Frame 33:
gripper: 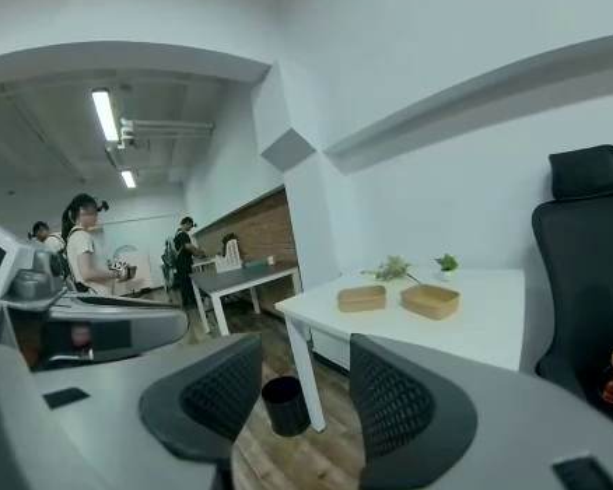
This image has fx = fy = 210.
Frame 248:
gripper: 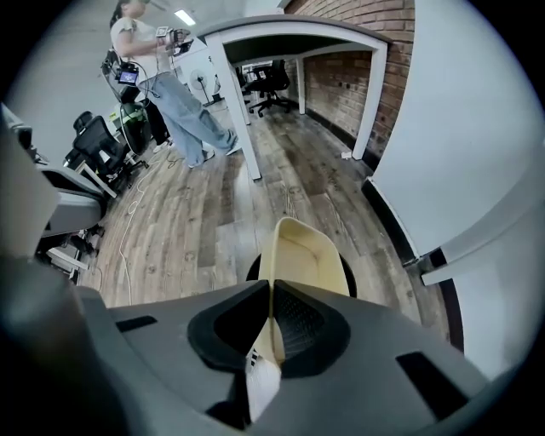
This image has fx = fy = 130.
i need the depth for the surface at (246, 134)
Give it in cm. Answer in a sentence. The range from the camera to the surface at (246, 134) is 53 centimetres.
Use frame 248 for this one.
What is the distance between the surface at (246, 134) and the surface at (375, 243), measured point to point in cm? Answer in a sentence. The segment joining the surface at (246, 134) and the surface at (375, 243) has a length of 76 centimetres.
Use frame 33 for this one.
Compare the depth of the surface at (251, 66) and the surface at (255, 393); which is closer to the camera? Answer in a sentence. Weighing the surface at (251, 66) against the surface at (255, 393) for camera distance, the nearer is the surface at (255, 393).
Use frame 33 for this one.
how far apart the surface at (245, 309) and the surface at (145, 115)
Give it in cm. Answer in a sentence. The 3D distance between the surface at (245, 309) and the surface at (145, 115) comes to 350 centimetres.
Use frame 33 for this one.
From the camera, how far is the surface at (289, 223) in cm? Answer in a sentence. The surface at (289, 223) is at a depth of 189 centimetres.
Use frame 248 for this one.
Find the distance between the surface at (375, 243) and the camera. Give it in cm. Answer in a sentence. The distance between the lens and the surface at (375, 243) is 46 centimetres.
